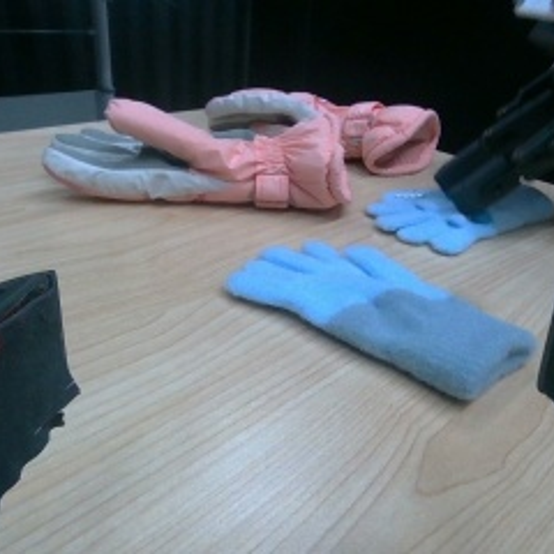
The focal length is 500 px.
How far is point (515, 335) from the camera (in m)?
0.201
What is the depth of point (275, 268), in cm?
25.7
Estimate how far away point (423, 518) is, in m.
0.148
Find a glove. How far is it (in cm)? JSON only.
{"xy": [352, 294], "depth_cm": 23.1}
